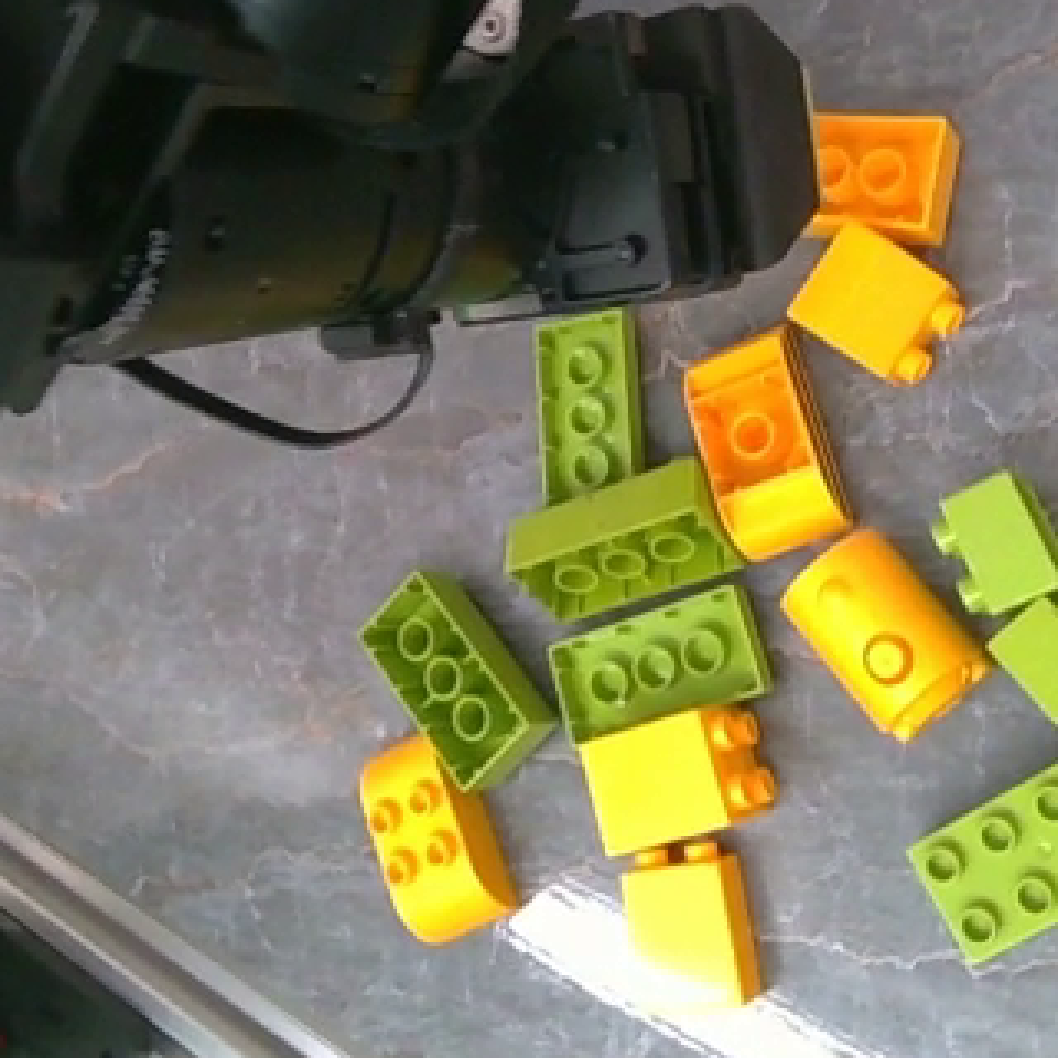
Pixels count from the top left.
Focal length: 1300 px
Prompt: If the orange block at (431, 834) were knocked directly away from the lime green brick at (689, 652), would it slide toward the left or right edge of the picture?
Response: Left.

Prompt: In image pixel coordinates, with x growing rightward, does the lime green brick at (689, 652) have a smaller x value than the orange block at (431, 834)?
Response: No.

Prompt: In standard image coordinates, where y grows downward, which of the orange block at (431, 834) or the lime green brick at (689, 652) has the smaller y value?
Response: The lime green brick.

